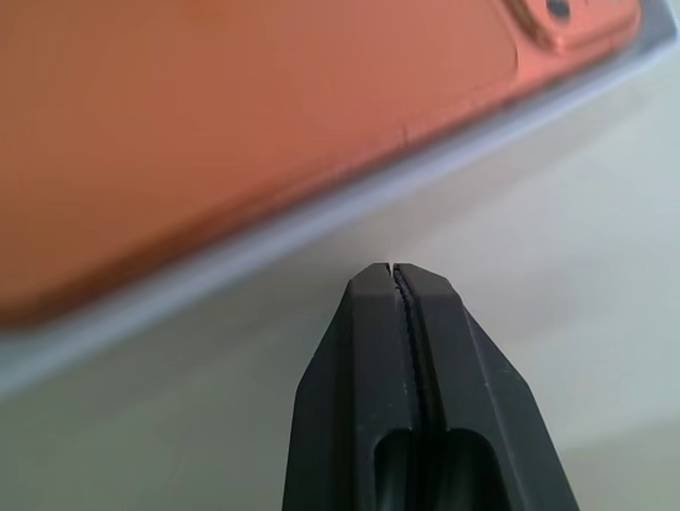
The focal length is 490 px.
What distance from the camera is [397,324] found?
0.238ft

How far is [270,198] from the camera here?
0.275 ft

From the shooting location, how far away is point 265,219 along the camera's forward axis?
0.277 feet

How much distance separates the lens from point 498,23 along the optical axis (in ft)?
0.330

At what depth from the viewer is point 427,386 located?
0.064 meters

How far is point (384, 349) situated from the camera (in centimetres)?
6.7

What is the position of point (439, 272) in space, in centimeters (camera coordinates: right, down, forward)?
(2.0, 0.3, 10.0)

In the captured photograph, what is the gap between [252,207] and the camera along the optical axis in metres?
0.083

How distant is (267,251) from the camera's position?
0.084 metres

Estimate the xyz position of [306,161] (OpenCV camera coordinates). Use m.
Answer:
(-0.006, -0.016, 0.086)

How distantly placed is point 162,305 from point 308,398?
29 millimetres

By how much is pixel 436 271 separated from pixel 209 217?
0.152 feet

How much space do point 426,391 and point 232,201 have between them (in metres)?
0.044

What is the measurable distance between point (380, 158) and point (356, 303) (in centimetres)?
3.0

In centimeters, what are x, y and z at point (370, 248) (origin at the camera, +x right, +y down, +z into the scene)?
(0.6, -0.1, 9.4)

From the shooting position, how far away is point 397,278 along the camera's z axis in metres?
0.083
